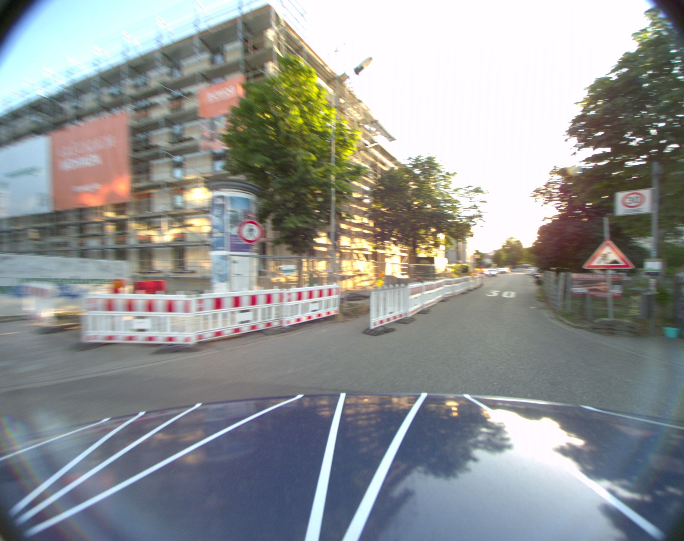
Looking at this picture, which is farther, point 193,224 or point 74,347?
point 193,224

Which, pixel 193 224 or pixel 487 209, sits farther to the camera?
pixel 487 209

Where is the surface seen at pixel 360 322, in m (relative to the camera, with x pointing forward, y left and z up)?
(8.20, -0.57, -1.70)

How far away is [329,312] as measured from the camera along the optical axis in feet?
27.3

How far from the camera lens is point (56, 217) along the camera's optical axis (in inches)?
857

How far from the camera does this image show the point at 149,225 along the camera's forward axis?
17180mm

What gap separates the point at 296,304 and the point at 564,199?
14621mm

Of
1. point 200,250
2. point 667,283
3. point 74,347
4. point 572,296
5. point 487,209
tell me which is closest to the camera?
point 74,347

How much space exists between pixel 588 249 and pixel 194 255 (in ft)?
71.8

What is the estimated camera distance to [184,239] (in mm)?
16251

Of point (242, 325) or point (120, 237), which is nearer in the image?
point (242, 325)

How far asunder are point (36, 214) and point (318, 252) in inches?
932

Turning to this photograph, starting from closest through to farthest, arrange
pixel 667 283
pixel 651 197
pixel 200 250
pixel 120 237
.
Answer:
pixel 667 283 < pixel 651 197 < pixel 200 250 < pixel 120 237

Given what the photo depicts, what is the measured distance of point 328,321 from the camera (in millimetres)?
7745

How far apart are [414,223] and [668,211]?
38.1 feet

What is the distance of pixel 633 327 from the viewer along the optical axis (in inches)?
267

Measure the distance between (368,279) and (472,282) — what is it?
26.3 feet

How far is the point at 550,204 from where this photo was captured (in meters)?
13.1

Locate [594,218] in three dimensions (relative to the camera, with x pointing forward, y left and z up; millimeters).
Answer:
(11173, -11674, 2520)

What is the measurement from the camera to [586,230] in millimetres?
10756

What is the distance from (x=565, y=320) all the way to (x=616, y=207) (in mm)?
4063

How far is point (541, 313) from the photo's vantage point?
10.4 metres

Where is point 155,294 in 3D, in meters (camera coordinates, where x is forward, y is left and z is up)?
(10.30, 8.06, -0.92)
